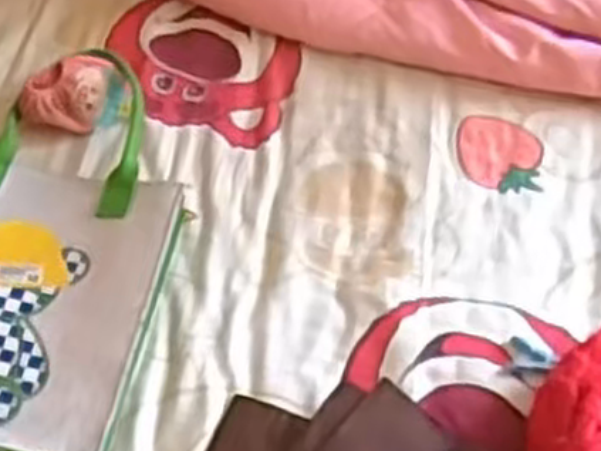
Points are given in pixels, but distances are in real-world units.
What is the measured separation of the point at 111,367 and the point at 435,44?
0.495 m

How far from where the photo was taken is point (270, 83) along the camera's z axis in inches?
45.50

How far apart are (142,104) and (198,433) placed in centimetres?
34.7

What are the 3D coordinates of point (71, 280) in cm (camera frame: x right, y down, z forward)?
(-20.0, 4.9, 95.8)

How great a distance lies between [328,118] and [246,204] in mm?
138

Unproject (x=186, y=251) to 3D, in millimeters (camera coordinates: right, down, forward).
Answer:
(-106, 24, 1022)

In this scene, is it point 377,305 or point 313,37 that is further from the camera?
point 313,37

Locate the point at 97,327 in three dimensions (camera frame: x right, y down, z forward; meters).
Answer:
(-0.172, 0.087, 0.928)

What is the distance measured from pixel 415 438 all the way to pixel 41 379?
306 mm

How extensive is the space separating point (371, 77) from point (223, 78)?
0.512 feet

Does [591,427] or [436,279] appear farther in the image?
[436,279]

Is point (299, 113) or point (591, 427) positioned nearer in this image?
point (591, 427)

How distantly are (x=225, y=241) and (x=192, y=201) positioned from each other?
0.057m

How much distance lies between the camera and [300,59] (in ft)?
3.876

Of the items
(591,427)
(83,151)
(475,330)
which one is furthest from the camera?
(83,151)

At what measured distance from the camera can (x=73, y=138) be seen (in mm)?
1084

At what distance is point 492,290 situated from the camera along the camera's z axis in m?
1.018

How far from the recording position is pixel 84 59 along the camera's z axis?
1.091 meters

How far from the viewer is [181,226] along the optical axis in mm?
1041

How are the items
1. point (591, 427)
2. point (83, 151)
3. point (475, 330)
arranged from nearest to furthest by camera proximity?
point (591, 427)
point (475, 330)
point (83, 151)

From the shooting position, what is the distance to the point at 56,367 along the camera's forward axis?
2.982 ft

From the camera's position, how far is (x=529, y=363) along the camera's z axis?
960mm

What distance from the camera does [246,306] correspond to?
3.244ft
